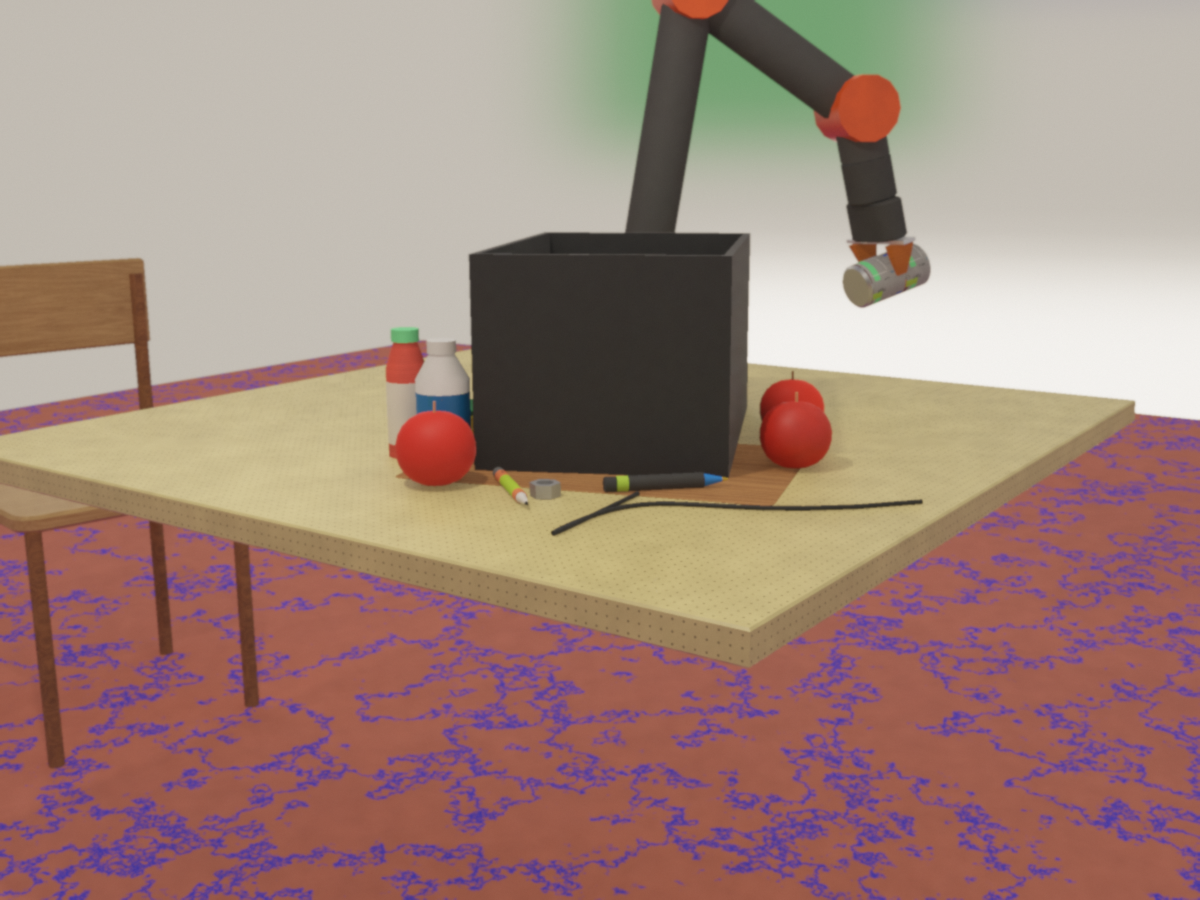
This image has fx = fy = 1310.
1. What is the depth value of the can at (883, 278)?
~6.2 ft
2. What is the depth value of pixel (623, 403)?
~4.3 ft
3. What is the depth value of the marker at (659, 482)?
~4.1 ft
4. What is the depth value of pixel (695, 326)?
~4.2 ft
